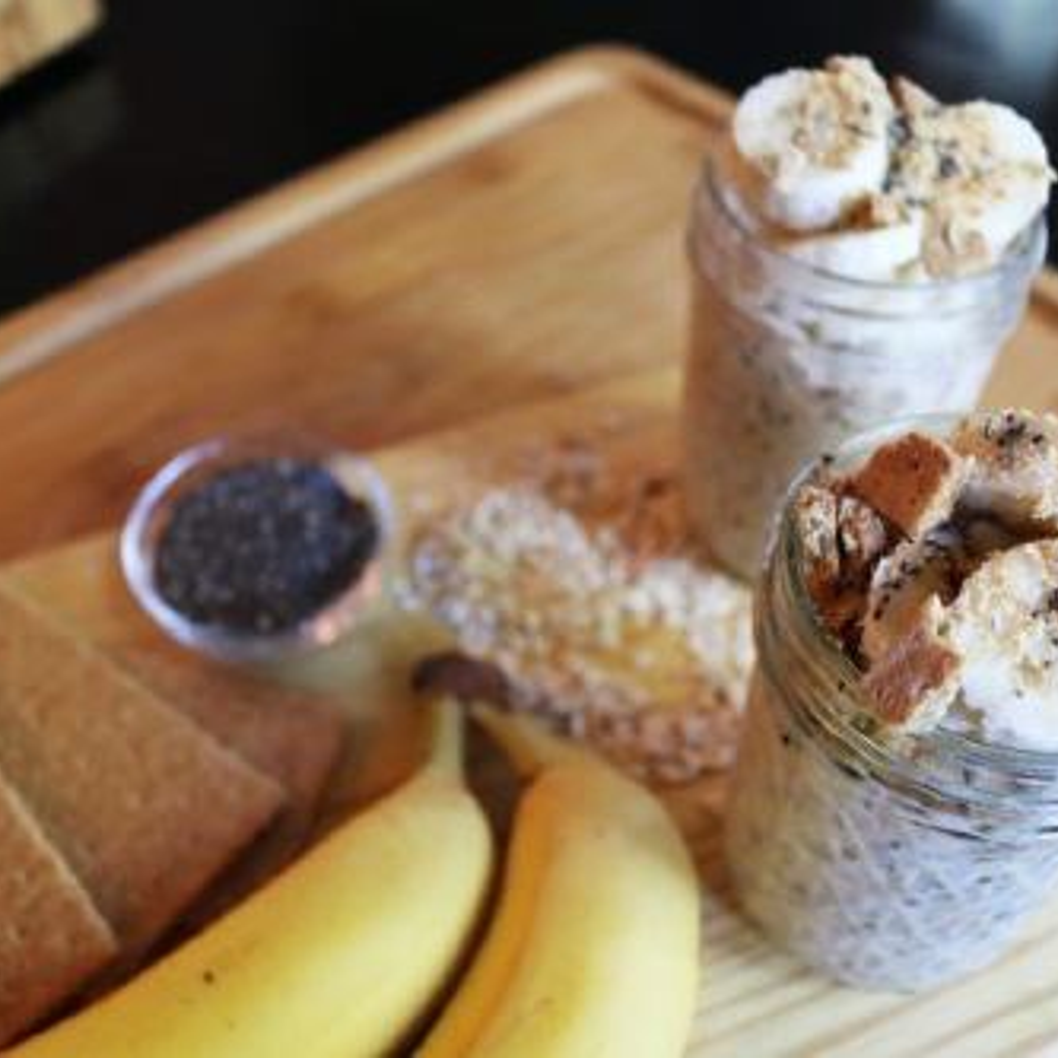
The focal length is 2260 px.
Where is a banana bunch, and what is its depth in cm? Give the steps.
Pixel: (424, 922)
Opposite edges: (17, 1050), (691, 872)
Apparent size = √((691 − 17)² + (1050 − 872)²) = 697 px
Real size ≈ 11.8 cm
Depth = focal length × real size ÷ apparent size = 2260 × 11.8 ÷ 697 = 38.3 cm
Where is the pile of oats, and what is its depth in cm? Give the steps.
Pixel: (595, 611)
Opposite edges: (465, 503), (735, 729)
Apparent size = √((735 − 465)² + (729 − 503)²) = 352 px
Real size ≈ 7.3 cm
Depth = focal length × real size ÷ apparent size = 2260 × 7.3 ÷ 352 = 46.9 cm
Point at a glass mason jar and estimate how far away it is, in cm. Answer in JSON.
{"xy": [916, 802], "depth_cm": 35.1}
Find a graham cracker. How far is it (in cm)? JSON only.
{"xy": [81, 741], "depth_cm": 43.6}
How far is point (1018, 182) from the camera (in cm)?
40.1
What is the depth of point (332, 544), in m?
0.470
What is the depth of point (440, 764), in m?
0.419
